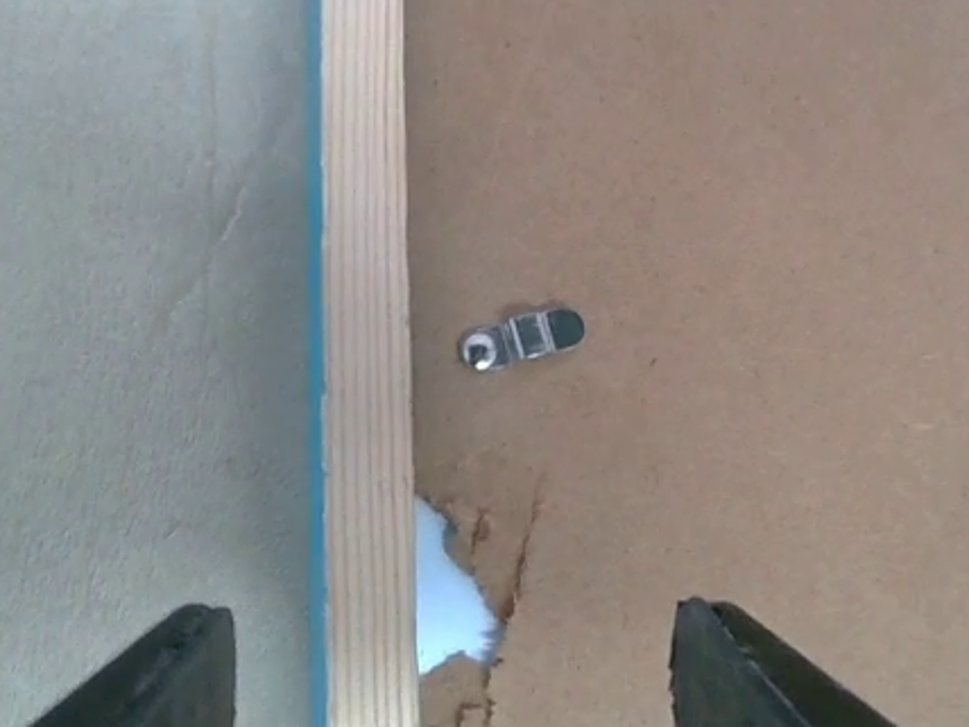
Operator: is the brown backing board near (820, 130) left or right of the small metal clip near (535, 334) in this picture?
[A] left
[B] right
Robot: B
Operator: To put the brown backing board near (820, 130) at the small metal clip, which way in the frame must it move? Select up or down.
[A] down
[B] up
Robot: A
